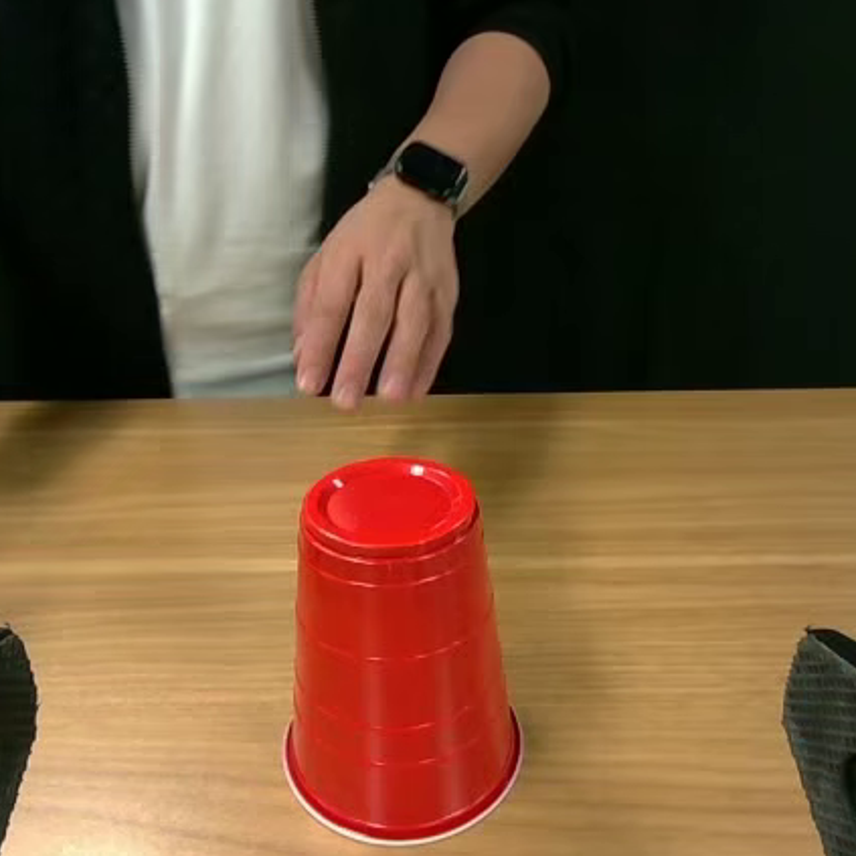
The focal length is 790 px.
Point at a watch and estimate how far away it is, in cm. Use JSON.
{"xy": [421, 164], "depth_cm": 46.6}
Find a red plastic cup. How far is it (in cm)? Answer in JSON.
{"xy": [403, 745], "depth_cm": 28.0}
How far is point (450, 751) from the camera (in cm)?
28.5
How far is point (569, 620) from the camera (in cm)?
38.0
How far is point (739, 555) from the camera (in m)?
0.42
